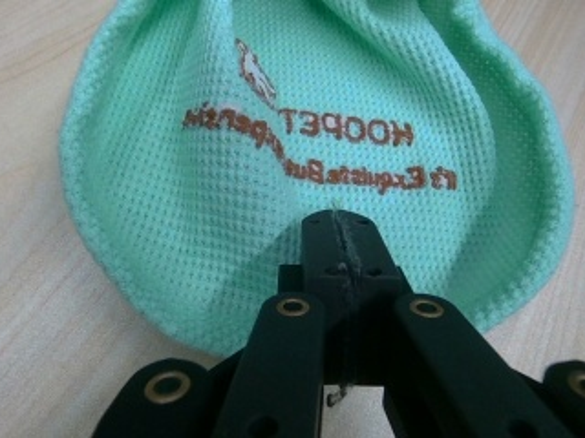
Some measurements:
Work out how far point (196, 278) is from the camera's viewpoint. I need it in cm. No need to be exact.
9
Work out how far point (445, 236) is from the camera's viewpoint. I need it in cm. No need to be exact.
10
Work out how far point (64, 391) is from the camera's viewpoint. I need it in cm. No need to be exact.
9
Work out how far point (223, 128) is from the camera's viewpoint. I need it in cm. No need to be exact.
9
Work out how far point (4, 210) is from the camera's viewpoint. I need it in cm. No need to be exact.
11
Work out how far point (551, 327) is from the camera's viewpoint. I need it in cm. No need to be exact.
12
